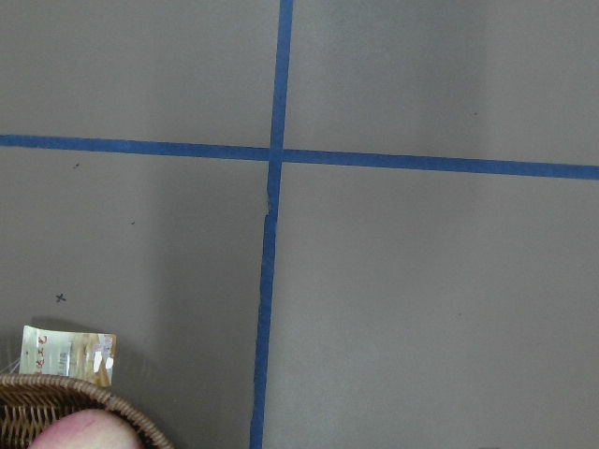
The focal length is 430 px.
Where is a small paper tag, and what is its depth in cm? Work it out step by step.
Pixel: (68, 353)
Opposite edges: (21, 350), (113, 361)
Size in the image = √((113 - 21)² + (361 - 350)²) = 93 px
True size ≈ 7.2 cm
Distance = focal length × true size / size in the image = 430 × 7.2 / 93 = 33.3 cm
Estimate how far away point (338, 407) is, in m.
0.331
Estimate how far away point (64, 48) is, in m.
0.345
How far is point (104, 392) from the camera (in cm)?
29.8
